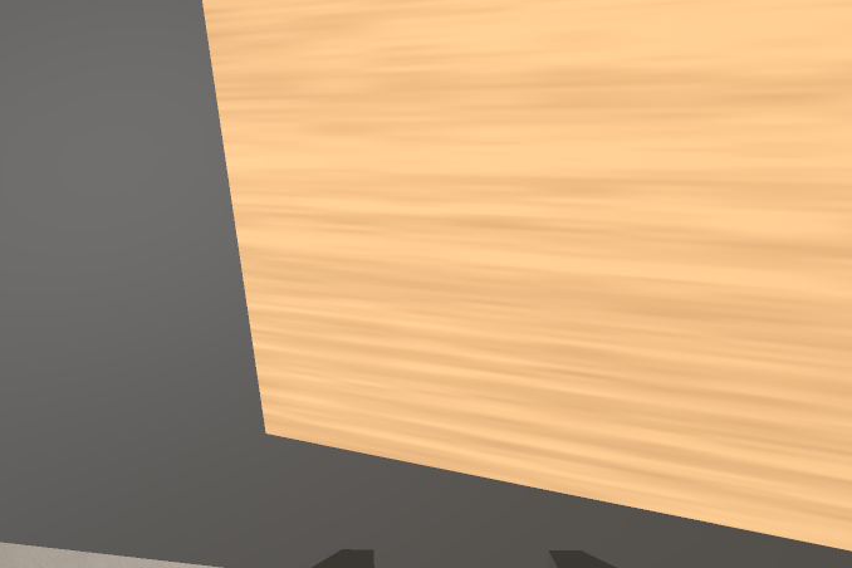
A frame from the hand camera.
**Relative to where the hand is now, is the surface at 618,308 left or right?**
right

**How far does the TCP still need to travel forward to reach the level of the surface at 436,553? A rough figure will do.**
approximately 19 centimeters

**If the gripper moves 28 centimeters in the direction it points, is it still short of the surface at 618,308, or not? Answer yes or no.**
no

